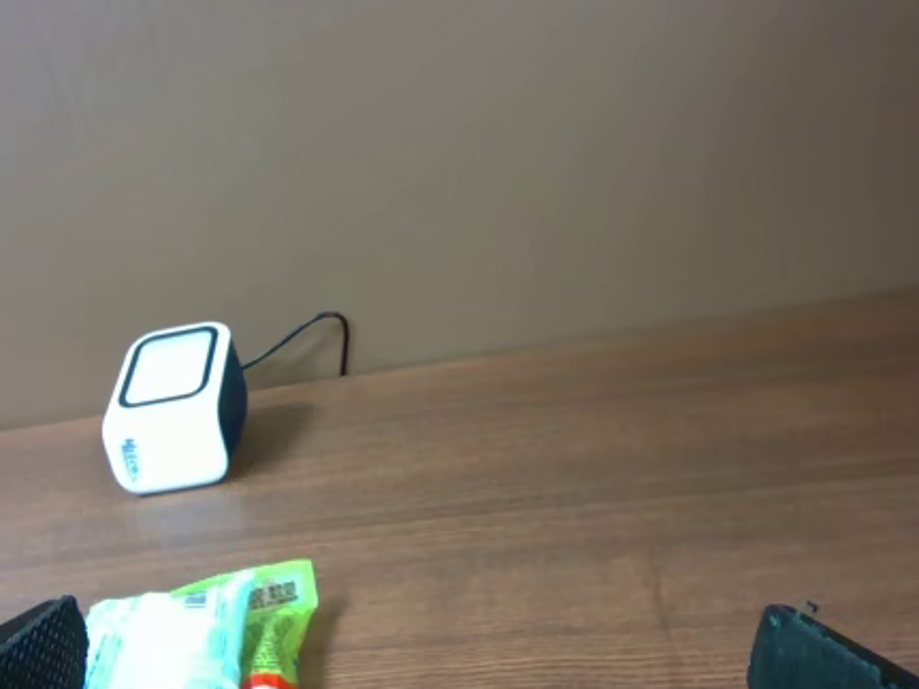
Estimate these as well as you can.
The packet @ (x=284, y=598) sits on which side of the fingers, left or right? I'm going with left.
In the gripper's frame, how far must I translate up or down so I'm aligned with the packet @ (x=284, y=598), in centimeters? You'd move 17.2 centimeters down.
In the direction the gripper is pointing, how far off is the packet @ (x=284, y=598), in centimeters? That'd be 19.8 centimeters.
